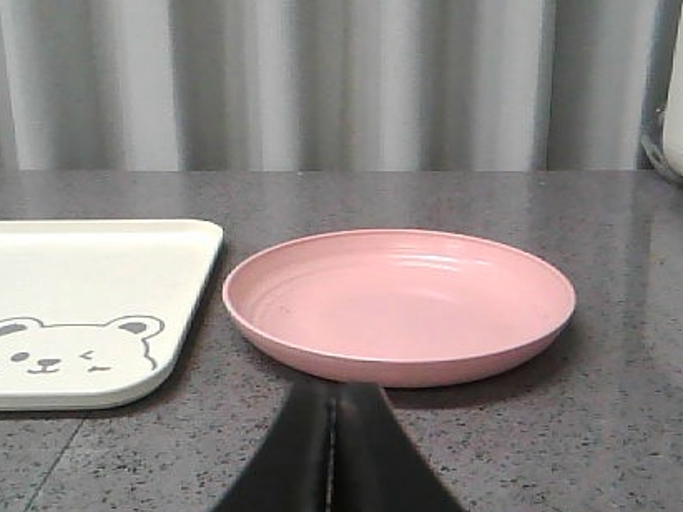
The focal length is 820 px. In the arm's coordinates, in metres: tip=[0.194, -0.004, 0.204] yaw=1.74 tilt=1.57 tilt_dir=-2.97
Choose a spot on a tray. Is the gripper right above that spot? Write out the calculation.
Tray: pixel (0, 315)
Going straight down, the gripper lands: below the image
Gap right in the image ≈ -0.198 m
Gap up in the image ≈ 0.343 m
Image right, in the arm's axes = (cos(yaw), sin(yaw)) = (cos(1.74), sin(1.74)) = (-0.168, 0.986)
Image up, in the arm's axes = (-sin(yaw), cos(yaw)) = (-0.986, -0.168)
Move = gap right × image right + gap up × image up = -0.198 × (-0.168, 0.986) + 0.343 × (-0.986, -0.168) = (-0.305, -0.253) m
Target = tip + move = (0.194, -0.004) + (-0.305, -0.253) = (-0.111, -0.257) m
Length of the move = √((-0.305)² + (-0.253)²) = 0.396 m
Lined up (within 0.02 m)? 0.396 ≥ 0.02, so no
